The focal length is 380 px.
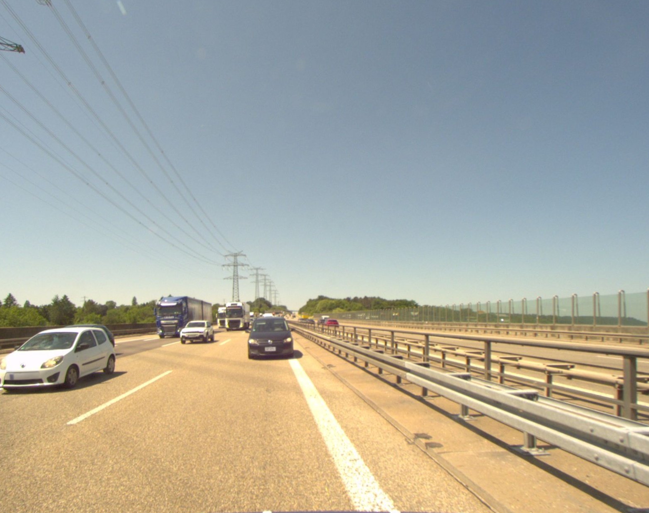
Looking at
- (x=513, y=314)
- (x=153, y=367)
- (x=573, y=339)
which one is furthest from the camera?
(x=513, y=314)

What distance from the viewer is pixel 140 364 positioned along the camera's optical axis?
43.9 feet

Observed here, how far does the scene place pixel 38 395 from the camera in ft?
25.6

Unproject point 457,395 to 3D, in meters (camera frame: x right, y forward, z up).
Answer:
(1.53, 4.55, -1.64)

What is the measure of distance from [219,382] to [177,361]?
5.89 meters

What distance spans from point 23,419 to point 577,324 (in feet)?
121

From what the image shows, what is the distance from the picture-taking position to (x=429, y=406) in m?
6.11

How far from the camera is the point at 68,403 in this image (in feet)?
23.0

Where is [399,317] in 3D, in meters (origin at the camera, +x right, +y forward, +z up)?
(13.48, 73.97, -11.87)

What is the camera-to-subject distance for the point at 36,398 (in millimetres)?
7435

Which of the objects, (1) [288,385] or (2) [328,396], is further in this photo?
(1) [288,385]

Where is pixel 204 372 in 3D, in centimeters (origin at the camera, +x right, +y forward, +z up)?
(-387, 1128, -366)

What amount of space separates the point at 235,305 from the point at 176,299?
16.7 meters

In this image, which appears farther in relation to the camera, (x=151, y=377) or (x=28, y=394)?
(x=151, y=377)

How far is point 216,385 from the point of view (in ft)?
29.7

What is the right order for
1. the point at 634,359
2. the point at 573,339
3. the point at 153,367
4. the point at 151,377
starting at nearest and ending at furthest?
the point at 151,377
the point at 153,367
the point at 634,359
the point at 573,339

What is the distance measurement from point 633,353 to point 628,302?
8.53 m

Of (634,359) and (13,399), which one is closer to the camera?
(13,399)

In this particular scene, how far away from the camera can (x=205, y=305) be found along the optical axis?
4380cm

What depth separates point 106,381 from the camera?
968 cm

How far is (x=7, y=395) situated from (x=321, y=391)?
23.9ft

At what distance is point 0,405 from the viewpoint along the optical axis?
22.2 ft

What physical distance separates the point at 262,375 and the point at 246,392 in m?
2.49
